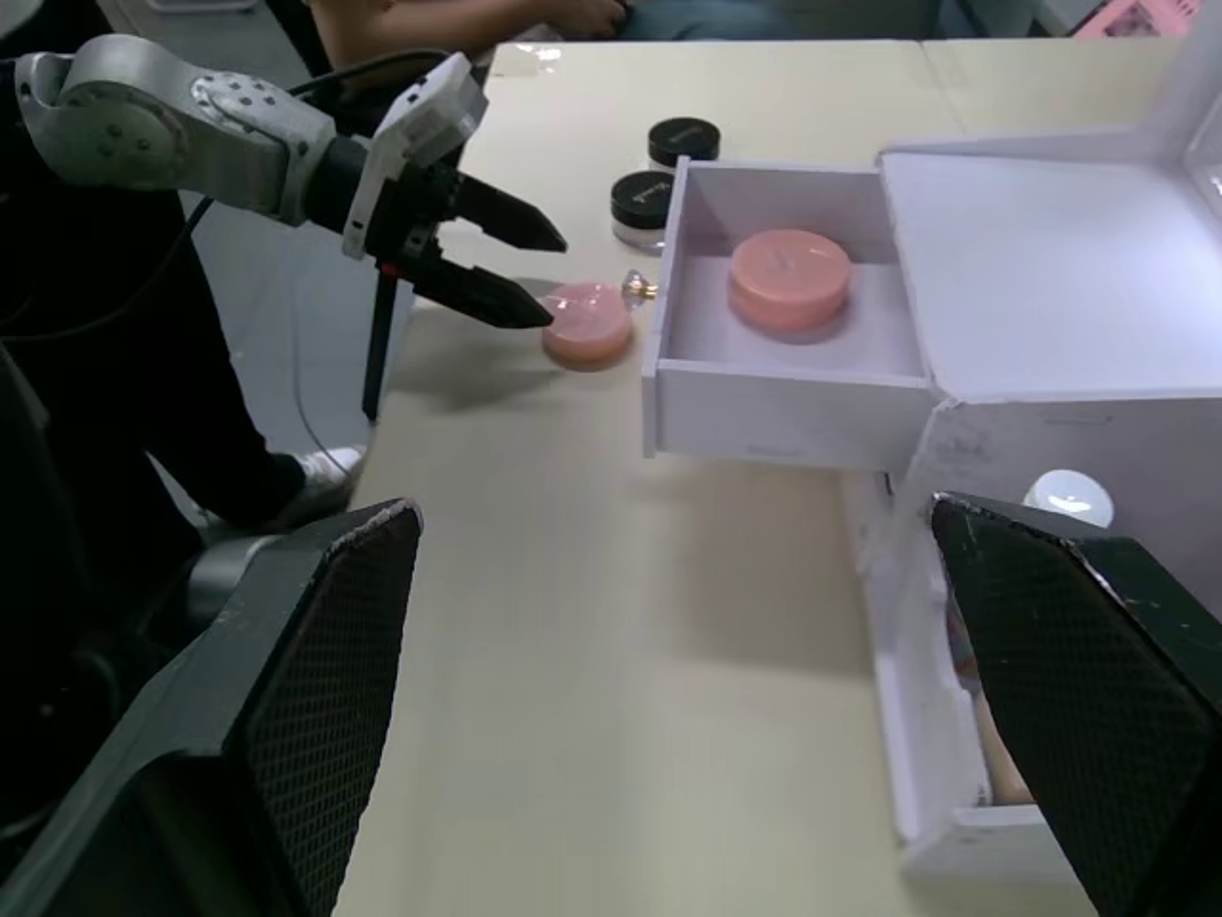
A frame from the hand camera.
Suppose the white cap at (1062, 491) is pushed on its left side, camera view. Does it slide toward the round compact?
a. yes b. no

b.

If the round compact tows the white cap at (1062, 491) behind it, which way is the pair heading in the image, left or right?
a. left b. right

a.

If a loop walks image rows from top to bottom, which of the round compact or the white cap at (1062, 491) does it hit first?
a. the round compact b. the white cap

a.

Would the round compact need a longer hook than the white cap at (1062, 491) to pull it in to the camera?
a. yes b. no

a.

